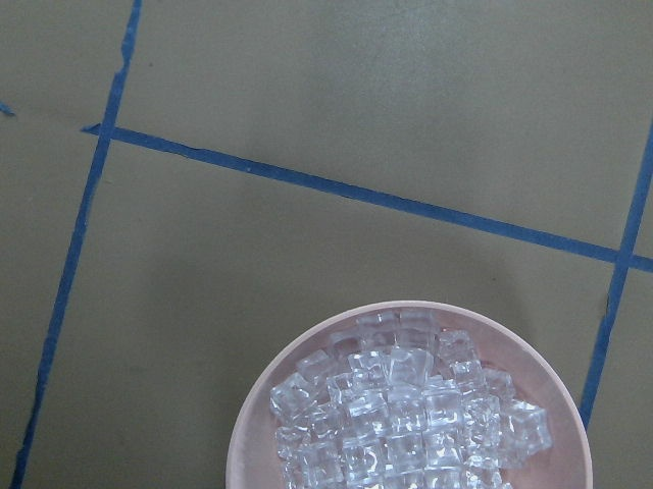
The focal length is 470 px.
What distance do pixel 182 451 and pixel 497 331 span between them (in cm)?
25.4

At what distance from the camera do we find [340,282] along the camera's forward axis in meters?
0.36

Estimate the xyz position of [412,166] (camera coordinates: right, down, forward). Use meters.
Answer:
(0.064, -0.058, 0.358)

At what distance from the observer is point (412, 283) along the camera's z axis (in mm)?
358

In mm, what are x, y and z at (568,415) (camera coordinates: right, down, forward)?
(135, 97, 265)

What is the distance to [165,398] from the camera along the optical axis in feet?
1.19

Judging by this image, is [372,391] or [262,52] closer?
[372,391]

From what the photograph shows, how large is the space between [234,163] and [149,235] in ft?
0.28

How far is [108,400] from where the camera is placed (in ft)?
1.19

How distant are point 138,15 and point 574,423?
16.09 inches

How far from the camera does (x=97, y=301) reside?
1.193 ft

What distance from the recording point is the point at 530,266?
356 millimetres

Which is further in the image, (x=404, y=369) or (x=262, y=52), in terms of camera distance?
(x=262, y=52)

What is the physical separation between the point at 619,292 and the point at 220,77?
34.4 centimetres

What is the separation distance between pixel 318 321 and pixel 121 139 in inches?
8.13

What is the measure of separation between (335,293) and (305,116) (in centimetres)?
13.7

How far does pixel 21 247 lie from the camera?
0.36 metres

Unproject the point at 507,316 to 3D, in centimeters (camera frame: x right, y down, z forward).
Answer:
(13.6, 5.5, 35.6)

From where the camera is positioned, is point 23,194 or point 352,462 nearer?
point 352,462

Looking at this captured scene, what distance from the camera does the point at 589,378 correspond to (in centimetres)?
35.4

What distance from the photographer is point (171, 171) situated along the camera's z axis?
0.36m
